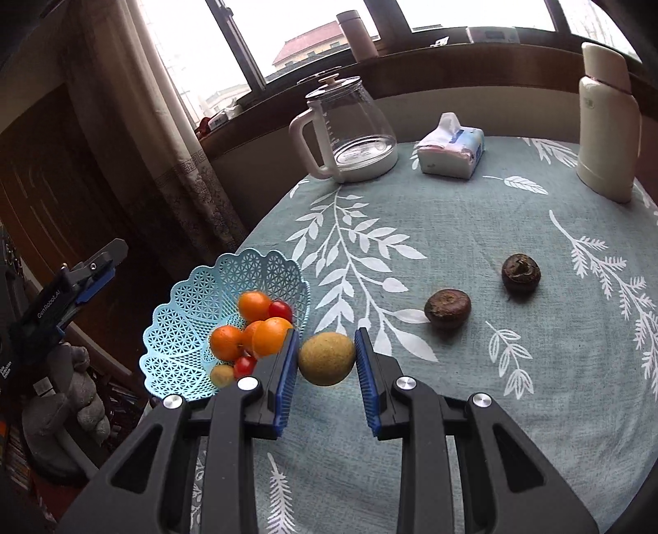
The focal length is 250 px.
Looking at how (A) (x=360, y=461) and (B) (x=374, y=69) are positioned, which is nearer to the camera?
(A) (x=360, y=461)

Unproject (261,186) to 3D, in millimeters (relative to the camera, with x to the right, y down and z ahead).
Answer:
(-264, -342, 959)

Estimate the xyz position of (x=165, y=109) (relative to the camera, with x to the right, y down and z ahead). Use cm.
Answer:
(-62.1, -62.3, 68.1)

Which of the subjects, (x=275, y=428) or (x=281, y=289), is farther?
(x=281, y=289)

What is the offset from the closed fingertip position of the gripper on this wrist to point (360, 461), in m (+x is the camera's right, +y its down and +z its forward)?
(0.024, 0.108, 0.022)

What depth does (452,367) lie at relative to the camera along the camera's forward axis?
0.179 metres

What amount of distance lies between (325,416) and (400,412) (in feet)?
0.474

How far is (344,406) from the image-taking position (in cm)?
18.9

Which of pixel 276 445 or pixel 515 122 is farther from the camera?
pixel 515 122

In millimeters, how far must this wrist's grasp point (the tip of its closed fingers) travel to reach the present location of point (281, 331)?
90

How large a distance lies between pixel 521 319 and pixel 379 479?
180 mm

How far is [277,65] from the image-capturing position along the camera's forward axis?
0.688 meters

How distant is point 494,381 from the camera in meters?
0.154

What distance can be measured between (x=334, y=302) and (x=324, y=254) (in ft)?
0.274

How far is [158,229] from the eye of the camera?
124.5 cm

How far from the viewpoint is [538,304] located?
0.174 meters

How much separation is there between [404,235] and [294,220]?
194mm

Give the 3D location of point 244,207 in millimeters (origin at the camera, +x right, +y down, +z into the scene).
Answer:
(-374, -292, 1091)

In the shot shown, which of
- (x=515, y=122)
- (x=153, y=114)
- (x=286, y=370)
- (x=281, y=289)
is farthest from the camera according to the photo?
(x=153, y=114)

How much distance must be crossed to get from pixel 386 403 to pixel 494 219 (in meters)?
0.287

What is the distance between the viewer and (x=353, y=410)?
18.4 centimetres

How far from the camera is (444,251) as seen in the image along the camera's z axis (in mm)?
265

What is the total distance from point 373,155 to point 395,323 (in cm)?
34.4

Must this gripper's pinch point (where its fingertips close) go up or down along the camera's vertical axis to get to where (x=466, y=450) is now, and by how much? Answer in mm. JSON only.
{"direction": "down", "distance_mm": 19}

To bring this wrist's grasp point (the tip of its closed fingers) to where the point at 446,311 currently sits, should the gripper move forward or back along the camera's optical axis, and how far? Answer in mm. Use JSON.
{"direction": "forward", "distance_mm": 63}

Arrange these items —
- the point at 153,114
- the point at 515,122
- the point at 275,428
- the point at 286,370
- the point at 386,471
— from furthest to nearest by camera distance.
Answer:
1. the point at 153,114
2. the point at 515,122
3. the point at 386,471
4. the point at 286,370
5. the point at 275,428

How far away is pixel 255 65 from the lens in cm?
69.2
